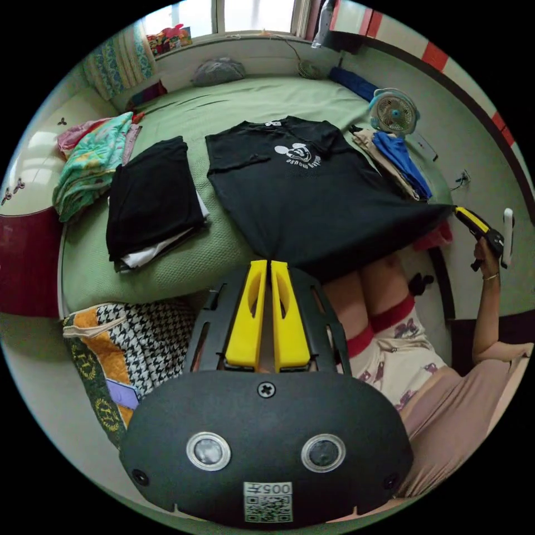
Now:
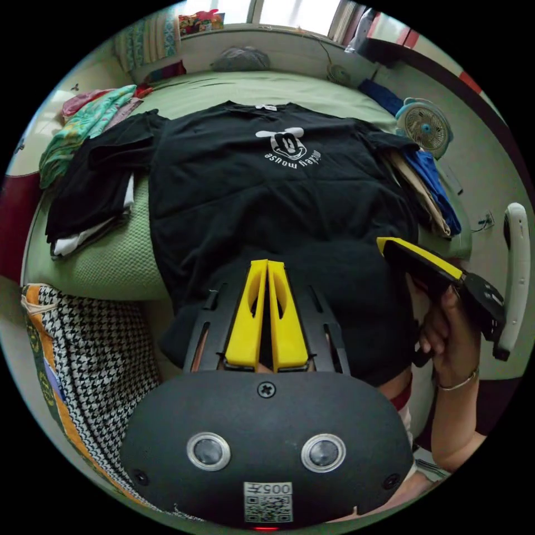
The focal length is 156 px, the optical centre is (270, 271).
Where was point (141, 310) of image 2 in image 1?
[191, 309]
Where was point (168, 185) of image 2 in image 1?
[233, 199]
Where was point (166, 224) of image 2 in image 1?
[243, 225]
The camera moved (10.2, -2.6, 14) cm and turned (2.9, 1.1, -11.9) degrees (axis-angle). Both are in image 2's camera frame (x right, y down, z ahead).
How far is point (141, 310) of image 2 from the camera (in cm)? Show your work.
In image 1: (191, 309)
Lens distortion: too large to triangulate
Depth ≈ 45.8 cm
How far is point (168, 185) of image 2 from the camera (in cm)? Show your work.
In image 1: (233, 199)
Lens distortion: too large to triangulate
Depth ≈ 19.0 cm
